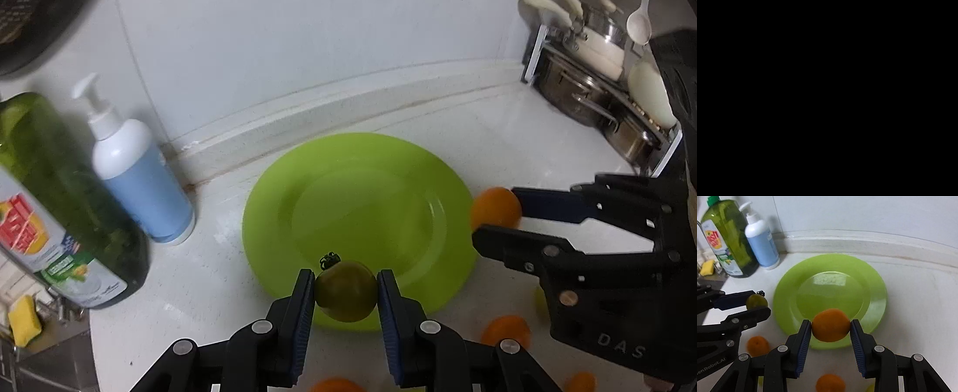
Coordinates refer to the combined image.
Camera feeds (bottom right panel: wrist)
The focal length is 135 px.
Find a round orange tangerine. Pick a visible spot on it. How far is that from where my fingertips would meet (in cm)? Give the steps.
Where the fingertips would meet: at (831, 323), depth ≈ 12.9 cm
Round orange tangerine: at (831, 325), depth ≈ 10.9 cm
Forward = object depth - fingertip depth = 10.9 - 12.9 = -2.0 cm
Right of the fingertips ≈ 0.0 cm
Down from the fingertips ≈ -0.4 cm
Distance = √(forward² + right² + down²) = √((-2.0)² + 0.0² + (-0.4)²) = 2.0 cm
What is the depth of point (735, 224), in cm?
23.2
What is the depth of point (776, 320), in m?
0.24
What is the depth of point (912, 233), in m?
0.28
